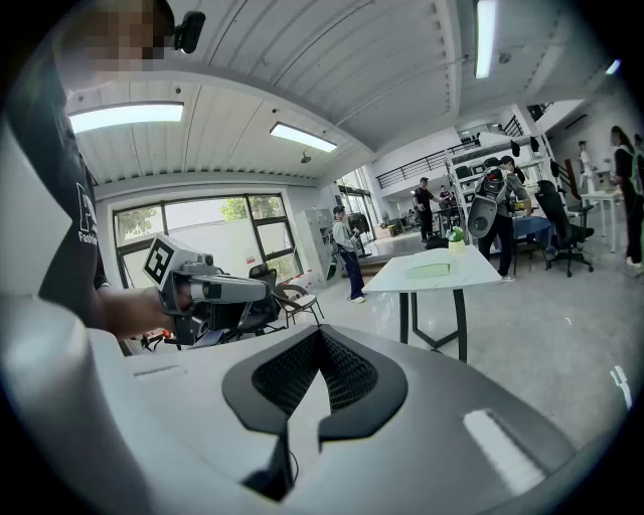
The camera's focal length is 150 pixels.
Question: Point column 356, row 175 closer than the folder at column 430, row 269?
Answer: no

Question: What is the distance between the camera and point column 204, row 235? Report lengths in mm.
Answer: ~2561 mm

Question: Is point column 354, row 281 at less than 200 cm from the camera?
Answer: no

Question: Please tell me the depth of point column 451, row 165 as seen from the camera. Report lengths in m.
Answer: ~1.882 m

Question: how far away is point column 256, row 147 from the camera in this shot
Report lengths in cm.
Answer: ~214.2 cm

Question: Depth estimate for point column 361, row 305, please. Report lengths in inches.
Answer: ~88.1 in

